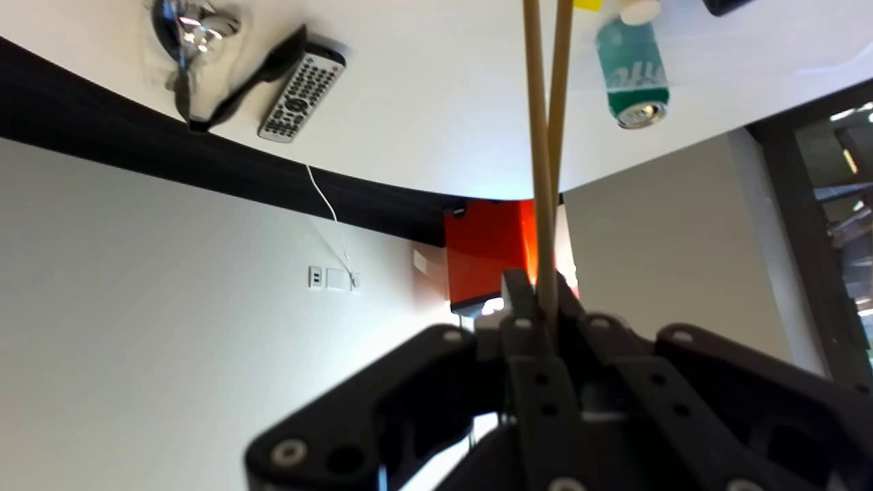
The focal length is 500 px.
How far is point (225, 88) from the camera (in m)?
0.63
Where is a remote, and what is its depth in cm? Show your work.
Pixel: (319, 69)
Opposite edges: (285, 86), (317, 105)
Apparent span = sqrt((317 - 285)^2 + (105 - 86)^2) = 37 px
Real span: about 4.7 cm
Distance = focal length * real span / apparent span = 500 * 4.7 / 37 = 63.5 cm
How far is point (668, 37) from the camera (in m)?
0.57
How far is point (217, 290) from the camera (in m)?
2.19
